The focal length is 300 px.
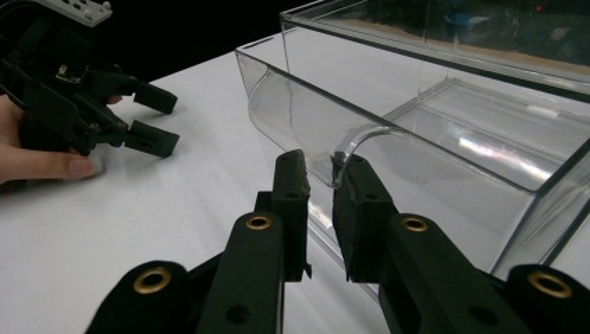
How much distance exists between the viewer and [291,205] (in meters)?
0.078

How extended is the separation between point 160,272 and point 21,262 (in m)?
0.222

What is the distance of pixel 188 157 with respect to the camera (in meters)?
0.274

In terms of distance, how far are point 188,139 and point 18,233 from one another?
147 mm

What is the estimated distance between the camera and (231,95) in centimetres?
35.9

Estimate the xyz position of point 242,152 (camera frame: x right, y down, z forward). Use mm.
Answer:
(-46, -13, 270)

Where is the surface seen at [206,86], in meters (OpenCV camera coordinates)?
(-0.112, -0.102, 0.387)

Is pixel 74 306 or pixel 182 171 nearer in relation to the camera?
pixel 74 306

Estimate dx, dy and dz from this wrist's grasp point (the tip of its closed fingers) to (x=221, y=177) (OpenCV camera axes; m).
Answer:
(-0.068, 0.002, 0.135)

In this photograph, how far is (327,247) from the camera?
18.0cm

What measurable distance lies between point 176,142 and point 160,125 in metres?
0.070

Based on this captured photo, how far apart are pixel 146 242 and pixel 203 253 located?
4.5 centimetres

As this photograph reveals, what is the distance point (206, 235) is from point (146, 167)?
11.0 centimetres

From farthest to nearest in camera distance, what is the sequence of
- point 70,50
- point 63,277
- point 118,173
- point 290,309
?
point 118,173 → point 70,50 → point 63,277 → point 290,309

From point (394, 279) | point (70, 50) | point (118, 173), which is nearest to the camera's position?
point (394, 279)

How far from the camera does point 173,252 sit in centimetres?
19.7

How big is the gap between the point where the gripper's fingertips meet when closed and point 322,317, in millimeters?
82

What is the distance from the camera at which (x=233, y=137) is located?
29.0cm

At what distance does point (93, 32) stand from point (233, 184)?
0.514ft

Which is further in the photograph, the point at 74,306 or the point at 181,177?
the point at 181,177

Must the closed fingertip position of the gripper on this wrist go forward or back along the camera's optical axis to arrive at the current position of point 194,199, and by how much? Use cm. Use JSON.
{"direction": "forward", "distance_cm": 11.9}

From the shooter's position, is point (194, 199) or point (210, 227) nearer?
point (210, 227)

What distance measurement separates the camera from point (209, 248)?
0.641 ft

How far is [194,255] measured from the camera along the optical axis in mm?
193

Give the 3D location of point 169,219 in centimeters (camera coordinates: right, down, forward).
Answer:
(-9.1, 3.8, 22.0)

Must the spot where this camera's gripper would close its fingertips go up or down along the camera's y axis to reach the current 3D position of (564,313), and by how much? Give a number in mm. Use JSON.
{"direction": "down", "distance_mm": 18}

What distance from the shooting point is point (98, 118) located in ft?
0.762
